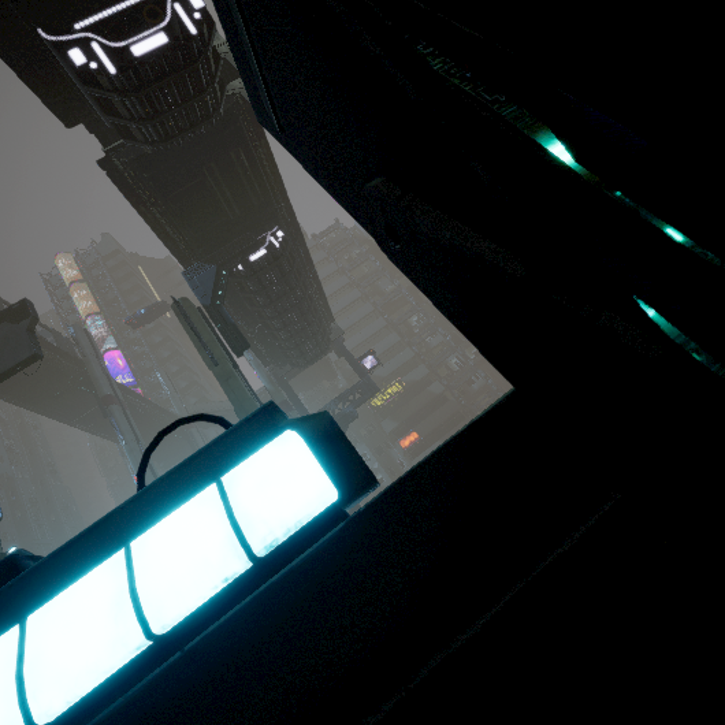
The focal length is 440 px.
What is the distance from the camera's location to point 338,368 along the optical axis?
60.6 m

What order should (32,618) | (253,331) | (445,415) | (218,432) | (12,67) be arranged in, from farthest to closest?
(218,432), (445,415), (253,331), (12,67), (32,618)

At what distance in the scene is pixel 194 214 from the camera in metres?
17.8

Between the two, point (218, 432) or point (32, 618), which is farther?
point (218, 432)

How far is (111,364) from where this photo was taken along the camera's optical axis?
212ft

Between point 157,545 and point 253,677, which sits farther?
point 157,545

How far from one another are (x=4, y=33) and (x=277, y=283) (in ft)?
43.1

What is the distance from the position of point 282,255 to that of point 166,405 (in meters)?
49.0

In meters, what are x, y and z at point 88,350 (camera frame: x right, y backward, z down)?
(-22.34, -36.49, -1.00)

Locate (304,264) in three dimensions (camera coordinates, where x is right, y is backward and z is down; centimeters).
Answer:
(-322, -2413, -543)

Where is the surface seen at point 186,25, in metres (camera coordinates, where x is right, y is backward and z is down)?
(-4.12, -10.12, -7.89)

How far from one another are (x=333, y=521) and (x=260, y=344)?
1078 inches

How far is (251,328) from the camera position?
2594 cm

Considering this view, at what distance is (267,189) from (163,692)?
2006 cm

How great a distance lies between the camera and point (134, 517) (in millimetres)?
1257

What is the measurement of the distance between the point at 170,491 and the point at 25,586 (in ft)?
1.39

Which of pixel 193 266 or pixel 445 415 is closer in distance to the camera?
pixel 193 266

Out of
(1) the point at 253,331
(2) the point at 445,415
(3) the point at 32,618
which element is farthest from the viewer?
(2) the point at 445,415

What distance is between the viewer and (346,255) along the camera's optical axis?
2678 inches

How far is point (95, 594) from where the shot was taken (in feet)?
3.81

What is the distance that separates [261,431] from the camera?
1.31 meters

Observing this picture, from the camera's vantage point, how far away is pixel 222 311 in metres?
18.4

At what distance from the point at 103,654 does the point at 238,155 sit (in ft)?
61.2
